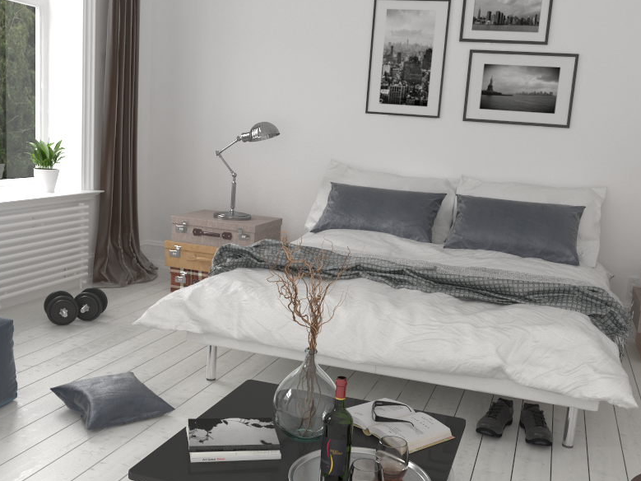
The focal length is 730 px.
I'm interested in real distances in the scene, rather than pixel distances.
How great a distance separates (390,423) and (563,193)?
298 cm

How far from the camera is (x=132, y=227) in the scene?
18.8 feet

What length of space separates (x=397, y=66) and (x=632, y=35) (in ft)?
5.13

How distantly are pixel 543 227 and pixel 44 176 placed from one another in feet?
10.8

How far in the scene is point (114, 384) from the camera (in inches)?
121

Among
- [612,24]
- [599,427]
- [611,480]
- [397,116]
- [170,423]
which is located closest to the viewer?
[611,480]

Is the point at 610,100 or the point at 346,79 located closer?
the point at 610,100

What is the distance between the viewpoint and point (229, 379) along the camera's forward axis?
11.8 feet

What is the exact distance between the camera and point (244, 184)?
575cm

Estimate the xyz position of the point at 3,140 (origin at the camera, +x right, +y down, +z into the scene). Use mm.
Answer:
(-2116, -667, 4925)

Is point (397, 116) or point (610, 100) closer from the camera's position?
point (610, 100)

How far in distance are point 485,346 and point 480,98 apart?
2617 millimetres

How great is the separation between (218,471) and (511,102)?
3787 millimetres

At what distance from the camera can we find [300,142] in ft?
18.2

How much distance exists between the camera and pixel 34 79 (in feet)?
16.9

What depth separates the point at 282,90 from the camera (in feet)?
18.2

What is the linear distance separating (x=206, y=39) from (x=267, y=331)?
3.21 metres

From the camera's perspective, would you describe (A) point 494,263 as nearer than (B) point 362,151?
Yes

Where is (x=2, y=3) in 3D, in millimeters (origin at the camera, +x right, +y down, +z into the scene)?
(-2056, -1526, 4784)

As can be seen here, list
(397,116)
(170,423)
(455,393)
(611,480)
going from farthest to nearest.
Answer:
(397,116)
(455,393)
(170,423)
(611,480)

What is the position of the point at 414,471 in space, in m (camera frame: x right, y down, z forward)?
(0.27, 0.66, 2.06)

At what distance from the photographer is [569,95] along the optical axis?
4915 mm

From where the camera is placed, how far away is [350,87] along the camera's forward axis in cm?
539
